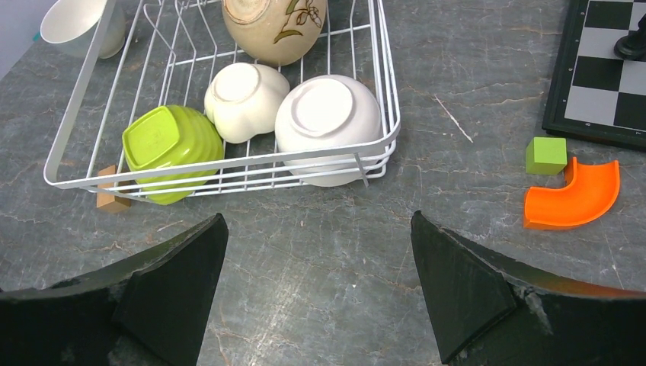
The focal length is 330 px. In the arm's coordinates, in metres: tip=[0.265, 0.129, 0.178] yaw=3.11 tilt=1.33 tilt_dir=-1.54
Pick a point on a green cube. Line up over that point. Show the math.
Green cube: at (545, 154)
Spot straight below the gripper: (362, 278)
Error right in the picture ≈ 0.164 m
Error up in the picture ≈ 0.093 m
Picture right, in the arm's axes = (cos(yaw), sin(yaw)) = (cos(3.11), sin(3.11)) = (-1.000, 0.032)
Picture up, in the arm's axes = (-sin(yaw), cos(yaw)) = (-0.032, -1.000)
Move = error right × picture right + error up × picture up = 0.164 × (-1.000, 0.032) + 0.093 × (-0.032, -1.000) = (-0.167, -0.088) m
New position = tip + move = (0.265, 0.129) + (-0.167, -0.088) = (0.098, 0.041) m
Distance to move = √((-0.167)² + (-0.088)²) = 0.189 m
Lined up before moving (within 0.02 m)? 0.189 ≥ 0.02, so no
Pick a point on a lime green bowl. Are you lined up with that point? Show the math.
Lime green bowl: at (171, 139)
Spot straight below the gripper: (362, 278)
Error right in the picture ≈ -0.172 m
Error up in the picture ≈ 0.128 m
Picture right, in the arm's axes = (cos(yaw), sin(yaw)) = (cos(3.11), sin(3.11)) = (-1.000, 0.032)
Picture up, in the arm's axes = (-sin(yaw), cos(yaw)) = (-0.032, -1.000)
Move = error right × picture right + error up × picture up = -0.172 × (-1.000, 0.032) + 0.128 × (-0.032, -1.000) = (0.168, -0.134) m
New position = tip + move = (0.265, 0.129) + (0.168, -0.134) = (0.433, -0.005) m
Distance to move = √(0.168² + (-0.134)²) = 0.215 m
Lined up (within 0.02 m)? 0.215 ≥ 0.02, so no
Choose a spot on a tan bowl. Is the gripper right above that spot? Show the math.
Tan bowl: at (274, 27)
Spot straight below the gripper: (362, 278)
Error right in the picture ≈ -0.065 m
Error up in the picture ≈ 0.233 m
Picture right, in the arm's axes = (cos(yaw), sin(yaw)) = (cos(3.11), sin(3.11)) = (-1.000, 0.032)
Picture up, in the arm's axes = (-sin(yaw), cos(yaw)) = (-0.032, -1.000)
Move = error right × picture right + error up × picture up = -0.065 × (-1.000, 0.032) + 0.233 × (-0.032, -1.000) = (0.058, -0.235) m
New position = tip + move = (0.265, 0.129) + (0.058, -0.235) = (0.323, -0.106) m
Distance to move = √(0.058² + (-0.235)²) = 0.242 m
Lined up (within 0.02 m)? 0.242 ≥ 0.02, so no
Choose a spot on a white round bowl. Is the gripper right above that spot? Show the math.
White round bowl: at (247, 91)
Spot straight below the gripper: (362, 278)
Error right in the picture ≈ -0.099 m
Error up in the picture ≈ 0.177 m
Picture right, in the arm's axes = (cos(yaw), sin(yaw)) = (cos(3.11), sin(3.11)) = (-1.000, 0.032)
Picture up, in the arm's axes = (-sin(yaw), cos(yaw)) = (-0.032, -1.000)
Move = error right × picture right + error up × picture up = -0.099 × (-1.000, 0.032) + 0.177 × (-0.032, -1.000) = (0.093, -0.180) m
New position = tip + move = (0.265, 0.129) + (0.093, -0.180) = (0.358, -0.051) m
Distance to move = √(0.093² + (-0.180)²) = 0.203 m
Lined up (within 0.02 m)? 0.203 ≥ 0.02, so no
